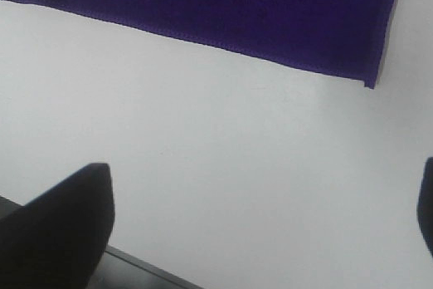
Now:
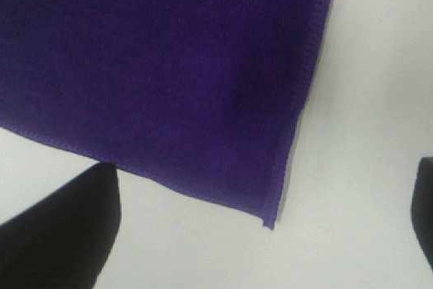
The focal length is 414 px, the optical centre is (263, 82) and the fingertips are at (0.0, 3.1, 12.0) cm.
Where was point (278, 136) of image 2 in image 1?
[378, 4]
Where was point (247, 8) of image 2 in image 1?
out of view
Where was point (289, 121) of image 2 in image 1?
out of view
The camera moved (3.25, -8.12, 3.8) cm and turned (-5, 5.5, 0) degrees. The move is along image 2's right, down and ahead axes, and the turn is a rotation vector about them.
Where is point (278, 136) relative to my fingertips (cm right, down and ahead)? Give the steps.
Same point in image 1: (378, 4)
Lens distortion: small
Without the rotation = (378, 4) rotated by (5, -5.5, 0) degrees = (338, -32)
Disparity in y = -32 - 136 = -168 px
Pixels from centre = -32 - 82 = -114 px
Depth = (focal length · move down - pixels from centre · move ahead) / disparity = (414 · (-8.12) - (-114) · 3.8) / (-168) = (-3361.68 - (-433.2)) / (-168) = -2928.48 / (-168) = 17.4 cm
Right of the camera = (x - centre x) · depth / focal length = (278 - 263) · 17.4 / 414 = 0.6 cm
Down from the camera = (y - centre y) · depth / focal length = (136 - 82) · 17.4 / 414 = 2.3 cm
Offset = (right, down, depth) - fingertips = (0.6, 2.3, 17.4) - (0.0, 3.1, 12.0) = (0.6, -0.8, 5.4) cm
Would closing now pinch that exact spot? no
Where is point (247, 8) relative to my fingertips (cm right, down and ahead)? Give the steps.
Same point in image 1: out of view, so can't triangulate
Depth ≈ 16.1 cm
Right of the camera = (x - centre x) · depth / focal length = (247 - 263) · 16.1 / 414 = -0.6 cm
Down from the camera = (y - centre y) · depth / focal length = (8 - 82) · 16.1 / 414 = -2.9 cm
Offset = (right, down, depth) - fingertips = (-0.6, -2.9, 16.1) - (0.0, 3.1, 12.0) = (-0.6, -6.0, 4.1) cm
Would closing now pinch that exact spot? no
